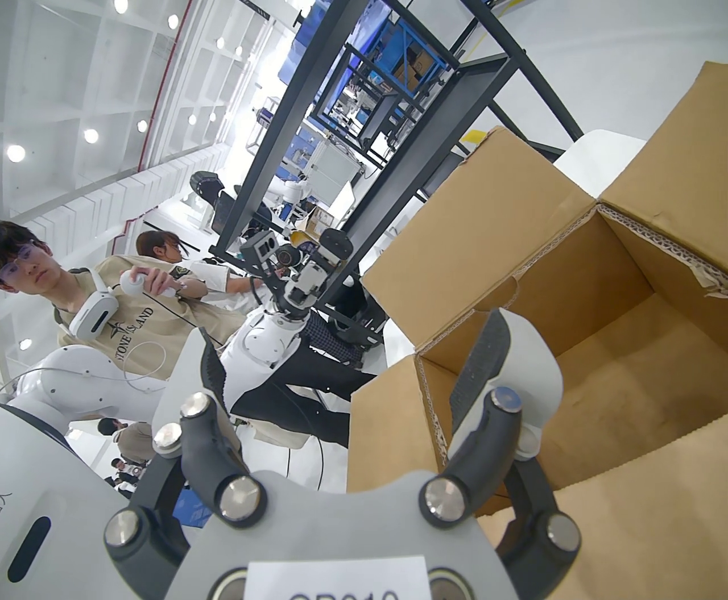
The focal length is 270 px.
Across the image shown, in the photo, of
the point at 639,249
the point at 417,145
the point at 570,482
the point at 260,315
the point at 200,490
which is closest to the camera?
the point at 200,490

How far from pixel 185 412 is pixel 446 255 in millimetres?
268

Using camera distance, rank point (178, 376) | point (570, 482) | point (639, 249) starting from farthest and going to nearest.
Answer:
point (570, 482) > point (639, 249) > point (178, 376)

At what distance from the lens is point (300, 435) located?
127.7 centimetres

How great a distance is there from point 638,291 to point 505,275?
0.504 feet

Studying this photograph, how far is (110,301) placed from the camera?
2.419 feet

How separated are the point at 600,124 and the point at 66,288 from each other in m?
2.087

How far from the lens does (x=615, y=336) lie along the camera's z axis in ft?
0.972

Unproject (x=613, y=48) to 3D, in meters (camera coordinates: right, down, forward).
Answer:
(1.301, -1.254, 1.248)

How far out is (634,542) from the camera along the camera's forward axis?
0.369 ft

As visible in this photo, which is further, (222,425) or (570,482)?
(570,482)

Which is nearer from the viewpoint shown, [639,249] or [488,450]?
[488,450]

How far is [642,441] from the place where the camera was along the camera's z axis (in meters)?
0.235

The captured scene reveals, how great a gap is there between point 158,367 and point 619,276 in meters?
0.985

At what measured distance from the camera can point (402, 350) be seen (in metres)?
0.592

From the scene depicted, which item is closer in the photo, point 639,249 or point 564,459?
point 639,249

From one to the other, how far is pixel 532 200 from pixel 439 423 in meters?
0.229

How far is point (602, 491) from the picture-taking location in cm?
13.3

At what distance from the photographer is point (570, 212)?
0.237 meters

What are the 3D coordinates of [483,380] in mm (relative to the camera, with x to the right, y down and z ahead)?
(35, 26, 79)

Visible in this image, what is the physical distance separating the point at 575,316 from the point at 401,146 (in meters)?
0.710

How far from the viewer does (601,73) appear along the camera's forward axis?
49.29 inches

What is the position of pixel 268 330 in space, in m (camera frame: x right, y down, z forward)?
(-0.167, 0.071, 0.493)
